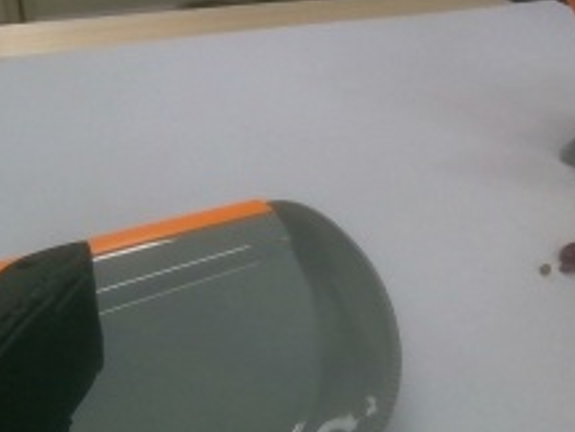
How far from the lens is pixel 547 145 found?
0.38m

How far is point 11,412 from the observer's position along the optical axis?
6.6cm

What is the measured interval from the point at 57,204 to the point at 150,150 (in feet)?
0.21

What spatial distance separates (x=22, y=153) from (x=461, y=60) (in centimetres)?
35.0

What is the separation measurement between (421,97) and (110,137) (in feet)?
0.72

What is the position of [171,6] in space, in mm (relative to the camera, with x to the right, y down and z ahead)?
(-316, -572, 1592)

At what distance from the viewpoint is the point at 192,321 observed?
0.722 ft

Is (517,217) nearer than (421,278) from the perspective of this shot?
No

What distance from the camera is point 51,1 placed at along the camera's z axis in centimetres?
141.7

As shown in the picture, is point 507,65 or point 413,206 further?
point 507,65

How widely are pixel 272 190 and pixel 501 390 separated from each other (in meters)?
0.14

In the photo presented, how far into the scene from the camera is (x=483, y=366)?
225 millimetres

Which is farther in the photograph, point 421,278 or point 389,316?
point 421,278

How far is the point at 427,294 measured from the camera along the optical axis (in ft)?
0.83

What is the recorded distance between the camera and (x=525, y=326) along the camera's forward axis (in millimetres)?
246

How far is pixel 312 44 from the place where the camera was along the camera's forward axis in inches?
17.95

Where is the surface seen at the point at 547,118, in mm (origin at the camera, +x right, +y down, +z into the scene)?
(187, -70, 413)

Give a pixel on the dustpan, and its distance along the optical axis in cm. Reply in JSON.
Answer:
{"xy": [198, 350], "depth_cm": 21.0}
